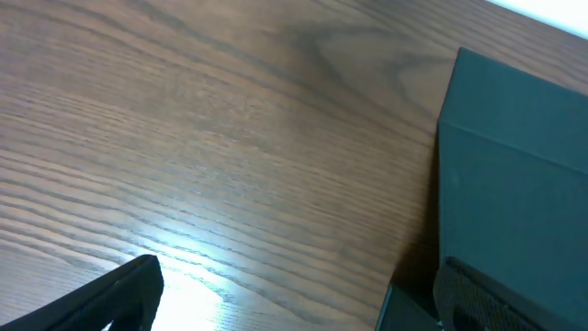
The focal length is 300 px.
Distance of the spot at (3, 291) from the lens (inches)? 9.9 in
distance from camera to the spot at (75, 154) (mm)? 256 mm
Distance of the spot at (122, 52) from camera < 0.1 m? no
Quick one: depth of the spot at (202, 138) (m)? 0.269 m
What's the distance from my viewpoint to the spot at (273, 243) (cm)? 27.6 cm
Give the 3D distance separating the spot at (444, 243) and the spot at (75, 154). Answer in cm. 31.7 cm
